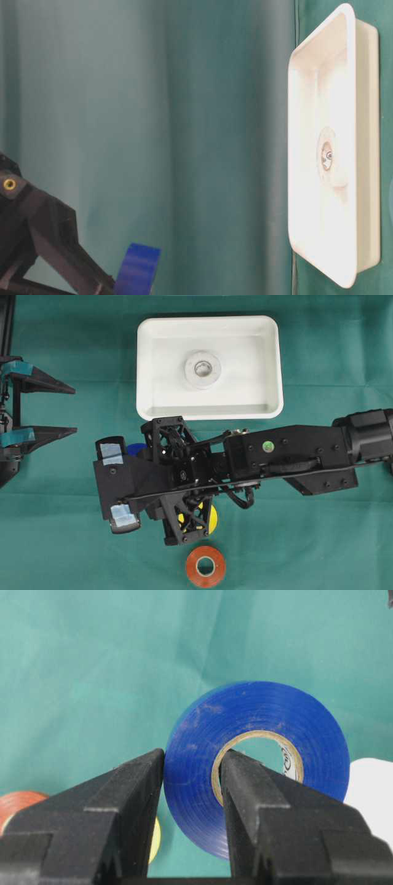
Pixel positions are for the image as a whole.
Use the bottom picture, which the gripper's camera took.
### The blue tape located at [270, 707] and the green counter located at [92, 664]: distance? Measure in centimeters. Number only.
28.4

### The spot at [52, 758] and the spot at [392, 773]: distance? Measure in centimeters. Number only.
34.2

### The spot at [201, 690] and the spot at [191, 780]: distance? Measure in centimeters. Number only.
26.2

